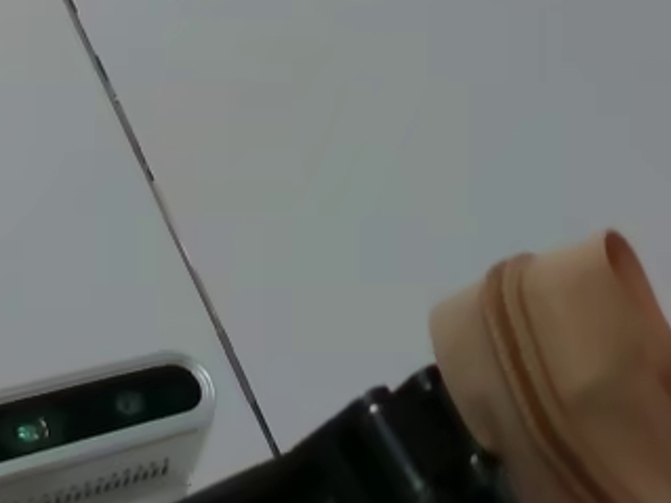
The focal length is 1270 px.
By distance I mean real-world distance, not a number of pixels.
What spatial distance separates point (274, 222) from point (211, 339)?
0.253 ft

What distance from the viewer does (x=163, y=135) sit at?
28.00 inches

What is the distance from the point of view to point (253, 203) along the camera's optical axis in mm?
726

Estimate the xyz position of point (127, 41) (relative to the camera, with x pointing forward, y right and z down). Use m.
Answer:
(0.700, -0.116, -0.117)

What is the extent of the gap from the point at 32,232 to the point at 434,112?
0.239 meters

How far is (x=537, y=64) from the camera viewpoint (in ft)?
2.437

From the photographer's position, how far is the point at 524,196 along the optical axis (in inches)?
29.70

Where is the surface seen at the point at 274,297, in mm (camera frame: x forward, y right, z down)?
(737, -35, 27)

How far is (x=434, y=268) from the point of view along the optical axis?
751 millimetres

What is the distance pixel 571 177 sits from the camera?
75.8cm

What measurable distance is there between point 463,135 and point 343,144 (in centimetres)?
7.1

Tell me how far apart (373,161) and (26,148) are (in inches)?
7.72

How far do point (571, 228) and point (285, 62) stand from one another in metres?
0.198

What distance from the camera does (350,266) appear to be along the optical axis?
0.742m

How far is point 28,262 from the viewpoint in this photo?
27.91 inches

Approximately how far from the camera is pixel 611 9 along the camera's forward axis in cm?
74.5

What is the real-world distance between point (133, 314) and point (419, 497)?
546 millimetres

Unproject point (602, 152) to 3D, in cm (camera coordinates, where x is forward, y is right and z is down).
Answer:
(75.8, 15.8, -5.9)
